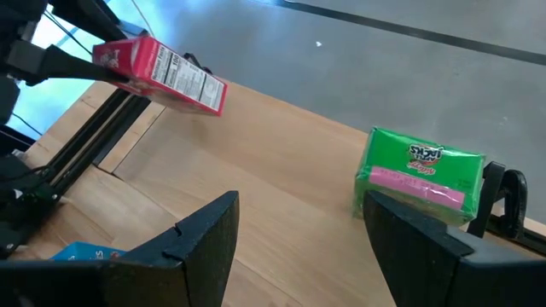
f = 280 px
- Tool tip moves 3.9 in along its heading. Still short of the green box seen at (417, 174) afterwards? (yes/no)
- no
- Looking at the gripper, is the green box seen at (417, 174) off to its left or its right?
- right
